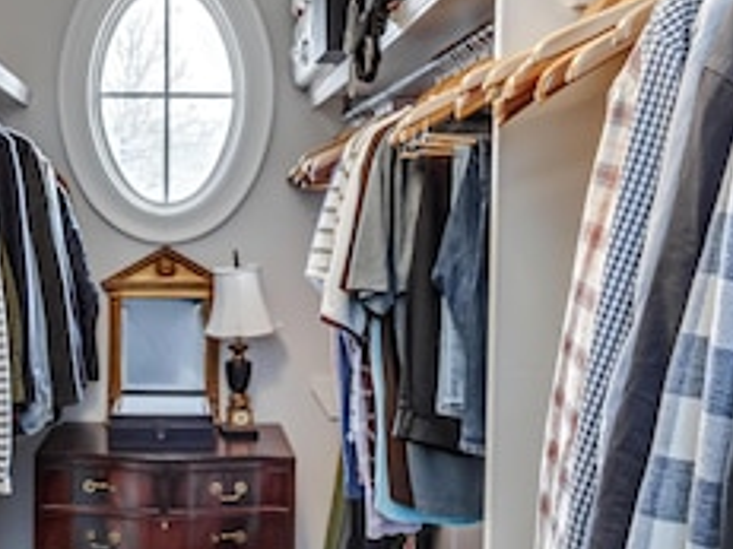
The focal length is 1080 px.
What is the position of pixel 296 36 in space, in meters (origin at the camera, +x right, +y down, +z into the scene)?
(-0.22, -0.71, 3.25)

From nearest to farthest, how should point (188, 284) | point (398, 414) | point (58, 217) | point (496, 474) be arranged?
1. point (496, 474)
2. point (398, 414)
3. point (58, 217)
4. point (188, 284)

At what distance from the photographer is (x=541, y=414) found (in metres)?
1.42

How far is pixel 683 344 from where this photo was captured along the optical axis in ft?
2.03

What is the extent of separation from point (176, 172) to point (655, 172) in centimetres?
275

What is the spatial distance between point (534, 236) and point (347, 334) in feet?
2.08

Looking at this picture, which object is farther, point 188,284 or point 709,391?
point 188,284

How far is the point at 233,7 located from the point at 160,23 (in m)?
0.24

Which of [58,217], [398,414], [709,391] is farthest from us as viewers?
[58,217]

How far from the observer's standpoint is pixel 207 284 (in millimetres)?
3295

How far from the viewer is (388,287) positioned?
1800 millimetres

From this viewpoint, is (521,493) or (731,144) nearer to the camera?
(731,144)

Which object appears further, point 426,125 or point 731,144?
point 426,125

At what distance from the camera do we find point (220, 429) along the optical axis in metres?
3.13

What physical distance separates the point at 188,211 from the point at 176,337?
0.39 m

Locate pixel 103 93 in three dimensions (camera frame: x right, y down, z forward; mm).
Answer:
(-825, -566, 3310)

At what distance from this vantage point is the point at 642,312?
2.14 feet

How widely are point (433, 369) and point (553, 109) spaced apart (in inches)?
20.7

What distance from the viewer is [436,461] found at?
1.80m

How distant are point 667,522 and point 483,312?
1.08 meters

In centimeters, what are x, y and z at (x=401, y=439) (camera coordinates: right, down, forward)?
(5, 27, 181)

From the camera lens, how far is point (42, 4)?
3.24 meters

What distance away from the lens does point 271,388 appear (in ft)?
11.0
